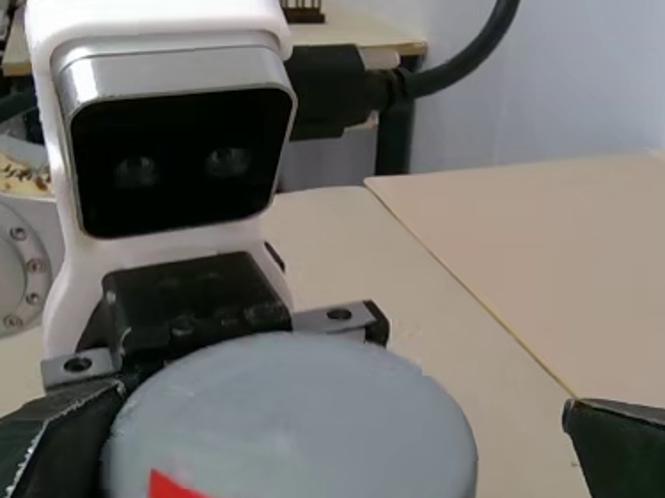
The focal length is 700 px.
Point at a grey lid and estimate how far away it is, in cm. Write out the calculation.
Location: (321, 431)
Endpoints: (105, 482), (474, 482)
Apparent span = 474 - 105 = 369 px
True span: about 4.4 cm
Depth = focal length * true span / apparent span = 700 * 4.4 / 369 = 8.3 cm
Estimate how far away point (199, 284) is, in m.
0.144
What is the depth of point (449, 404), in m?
0.095
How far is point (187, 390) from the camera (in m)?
0.097
